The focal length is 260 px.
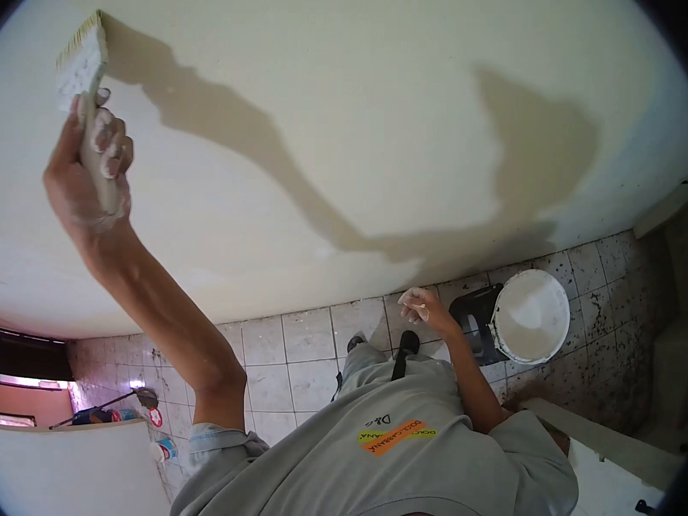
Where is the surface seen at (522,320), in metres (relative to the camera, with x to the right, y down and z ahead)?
(0.656, 0.218, 0.784)

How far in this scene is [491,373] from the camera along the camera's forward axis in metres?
1.16

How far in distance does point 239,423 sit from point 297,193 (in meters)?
0.33

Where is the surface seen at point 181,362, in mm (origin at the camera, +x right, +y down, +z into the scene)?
(-161, 103, 212)

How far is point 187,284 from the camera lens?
1.977 feet

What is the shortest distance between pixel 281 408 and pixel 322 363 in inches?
16.18

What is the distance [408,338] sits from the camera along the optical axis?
1.29 meters

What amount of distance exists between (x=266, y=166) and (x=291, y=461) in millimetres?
352

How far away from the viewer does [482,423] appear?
1.052 feet

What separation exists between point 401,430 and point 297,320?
4.332 ft

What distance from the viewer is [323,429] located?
0.907 feet

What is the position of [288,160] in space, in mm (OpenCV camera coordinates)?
(-70, -127, 321)

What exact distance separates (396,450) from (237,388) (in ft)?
0.66

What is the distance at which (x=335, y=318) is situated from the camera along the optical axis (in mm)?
1453

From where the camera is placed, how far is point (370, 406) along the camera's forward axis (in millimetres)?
326

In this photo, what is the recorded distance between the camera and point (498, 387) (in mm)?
1117

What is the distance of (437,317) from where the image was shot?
0.45 m
